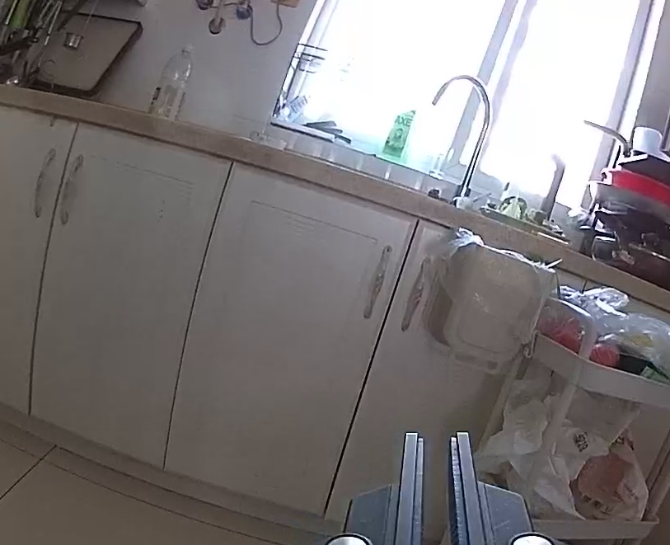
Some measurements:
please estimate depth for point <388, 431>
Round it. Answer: 1.0m
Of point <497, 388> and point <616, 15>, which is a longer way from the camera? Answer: point <616, 15>
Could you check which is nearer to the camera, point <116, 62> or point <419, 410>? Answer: point <419, 410>
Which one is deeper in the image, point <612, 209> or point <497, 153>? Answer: point <497, 153>
